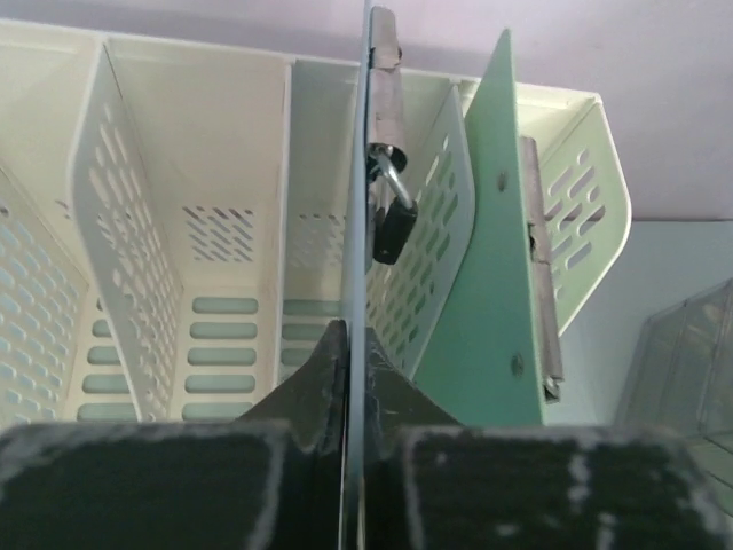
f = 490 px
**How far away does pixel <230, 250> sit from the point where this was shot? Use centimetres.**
Its depth is about 39.1 cm.

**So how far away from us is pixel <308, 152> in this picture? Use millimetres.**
282 mm from the camera.

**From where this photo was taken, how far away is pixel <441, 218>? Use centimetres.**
24.6 cm or so.

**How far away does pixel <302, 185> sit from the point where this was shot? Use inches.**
The depth is 12.2 in.

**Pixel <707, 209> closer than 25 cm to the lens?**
no

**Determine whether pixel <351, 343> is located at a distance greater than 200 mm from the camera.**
no

